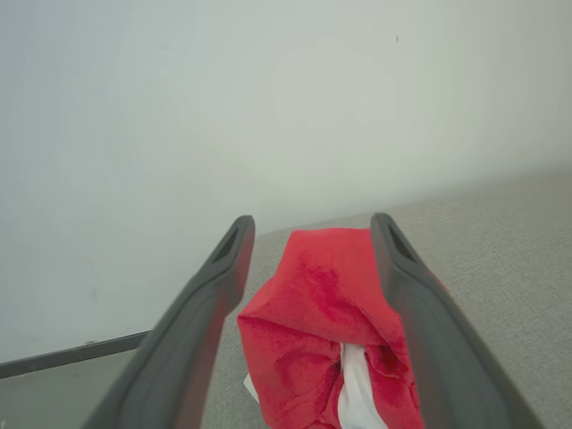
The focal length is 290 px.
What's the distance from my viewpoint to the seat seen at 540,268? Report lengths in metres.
Approximately 0.338 m.
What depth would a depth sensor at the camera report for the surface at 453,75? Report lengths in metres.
That's 0.447 m.
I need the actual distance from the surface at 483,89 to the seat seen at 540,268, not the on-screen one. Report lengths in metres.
Approximately 0.298 m.
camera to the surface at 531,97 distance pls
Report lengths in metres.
It's roughly 0.481 m from the lens.
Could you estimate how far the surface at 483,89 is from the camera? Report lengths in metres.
Roughly 0.464 m.
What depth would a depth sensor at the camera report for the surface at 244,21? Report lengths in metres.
That's 0.382 m.
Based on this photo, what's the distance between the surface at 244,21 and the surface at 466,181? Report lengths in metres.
About 0.495 m.
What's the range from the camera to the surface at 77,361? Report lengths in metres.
0.677 m from the camera.
